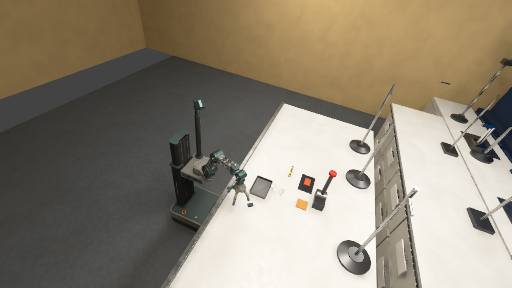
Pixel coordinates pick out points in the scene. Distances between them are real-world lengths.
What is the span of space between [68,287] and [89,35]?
527.9 centimetres

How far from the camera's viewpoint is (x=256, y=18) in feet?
17.042

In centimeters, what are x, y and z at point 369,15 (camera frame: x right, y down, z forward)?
(218.8, -247.7, 440.0)

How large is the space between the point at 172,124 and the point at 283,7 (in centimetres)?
338.4

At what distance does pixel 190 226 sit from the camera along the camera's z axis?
2.658 metres

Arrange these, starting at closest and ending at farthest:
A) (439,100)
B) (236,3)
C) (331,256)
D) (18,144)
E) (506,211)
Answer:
(331,256) < (506,211) < (18,144) < (439,100) < (236,3)

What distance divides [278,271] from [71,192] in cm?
282.7

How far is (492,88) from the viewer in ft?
14.250

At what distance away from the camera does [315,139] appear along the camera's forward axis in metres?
2.921

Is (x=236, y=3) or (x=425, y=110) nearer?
(x=425, y=110)

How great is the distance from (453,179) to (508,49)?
10.344ft

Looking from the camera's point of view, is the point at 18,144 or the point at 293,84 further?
the point at 293,84

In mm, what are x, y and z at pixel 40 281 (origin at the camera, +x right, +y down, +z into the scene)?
(-2047, 1306, 2168)

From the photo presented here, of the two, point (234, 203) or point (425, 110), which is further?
point (425, 110)

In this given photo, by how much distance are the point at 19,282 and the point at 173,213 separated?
1.450 metres

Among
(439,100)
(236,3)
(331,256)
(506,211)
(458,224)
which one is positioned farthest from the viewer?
(236,3)

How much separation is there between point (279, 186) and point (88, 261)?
2.109m

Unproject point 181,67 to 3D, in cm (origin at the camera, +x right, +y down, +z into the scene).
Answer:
(-198.6, -203.9, 608.4)

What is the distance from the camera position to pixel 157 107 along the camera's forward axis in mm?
4559

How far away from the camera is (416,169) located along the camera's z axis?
275.8 centimetres

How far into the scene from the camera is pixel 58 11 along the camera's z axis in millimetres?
4496

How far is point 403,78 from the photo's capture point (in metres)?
4.796

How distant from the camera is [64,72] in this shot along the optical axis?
4.964 meters
